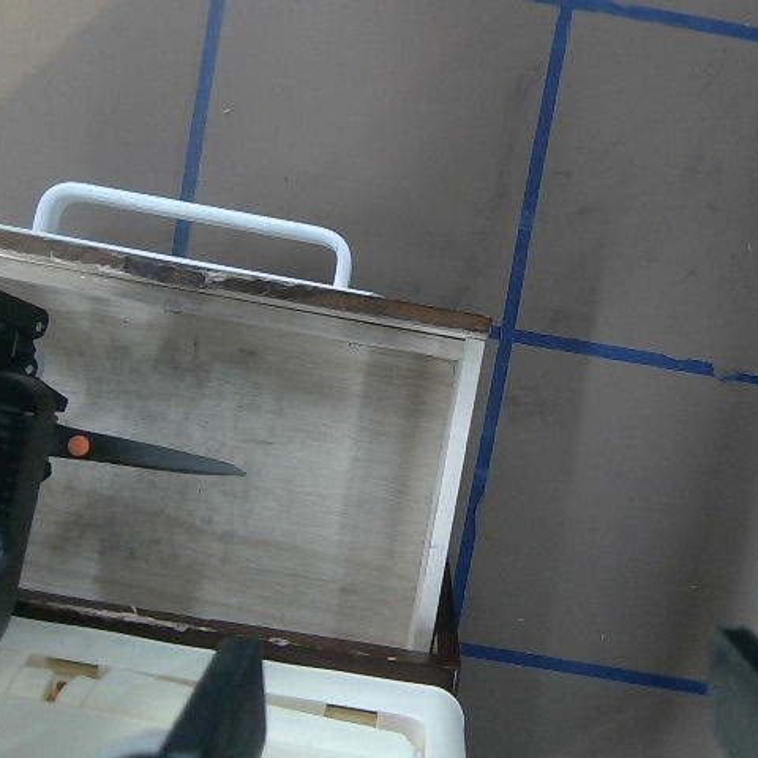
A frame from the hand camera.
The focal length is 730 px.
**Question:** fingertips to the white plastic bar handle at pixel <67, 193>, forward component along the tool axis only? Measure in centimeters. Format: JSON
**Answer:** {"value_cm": 23.1}

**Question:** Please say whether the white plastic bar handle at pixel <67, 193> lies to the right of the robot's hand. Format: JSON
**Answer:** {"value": false}

